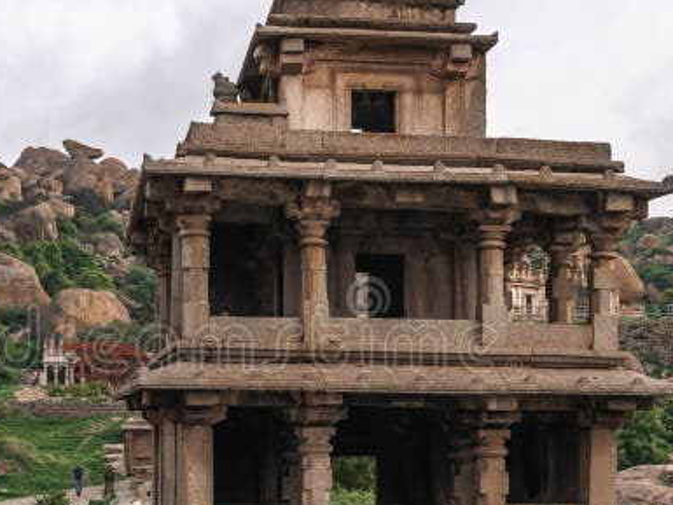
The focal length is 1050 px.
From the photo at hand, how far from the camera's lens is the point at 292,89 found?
14.5 metres

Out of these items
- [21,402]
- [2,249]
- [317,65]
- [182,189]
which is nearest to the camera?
[182,189]

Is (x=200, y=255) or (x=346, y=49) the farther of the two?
(x=346, y=49)

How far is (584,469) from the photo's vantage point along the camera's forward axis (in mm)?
12763

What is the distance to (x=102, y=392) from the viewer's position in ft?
156

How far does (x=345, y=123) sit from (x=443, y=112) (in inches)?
55.2

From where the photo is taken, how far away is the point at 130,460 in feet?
111

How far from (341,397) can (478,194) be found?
296 centimetres

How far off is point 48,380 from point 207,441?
44.2 meters

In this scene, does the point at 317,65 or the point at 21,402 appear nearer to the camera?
the point at 317,65

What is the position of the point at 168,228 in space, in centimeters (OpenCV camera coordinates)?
(-220, -32, 1376)

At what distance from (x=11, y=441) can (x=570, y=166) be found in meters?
28.7

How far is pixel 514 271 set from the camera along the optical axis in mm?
37062

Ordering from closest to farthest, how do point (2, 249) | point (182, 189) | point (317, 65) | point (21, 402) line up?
1. point (182, 189)
2. point (317, 65)
3. point (21, 402)
4. point (2, 249)

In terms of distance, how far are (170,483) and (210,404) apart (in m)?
2.84

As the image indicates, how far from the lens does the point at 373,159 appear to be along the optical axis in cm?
1284

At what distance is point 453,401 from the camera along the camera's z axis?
1251 cm

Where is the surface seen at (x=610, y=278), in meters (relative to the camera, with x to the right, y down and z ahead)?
(3.36, 0.33, 13.26)

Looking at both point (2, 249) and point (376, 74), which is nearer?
point (376, 74)

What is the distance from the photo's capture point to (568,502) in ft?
43.9

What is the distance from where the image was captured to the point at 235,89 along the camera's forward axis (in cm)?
1631

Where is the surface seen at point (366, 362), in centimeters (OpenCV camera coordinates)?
(34, 128, 1224)

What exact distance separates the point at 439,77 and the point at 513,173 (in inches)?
118
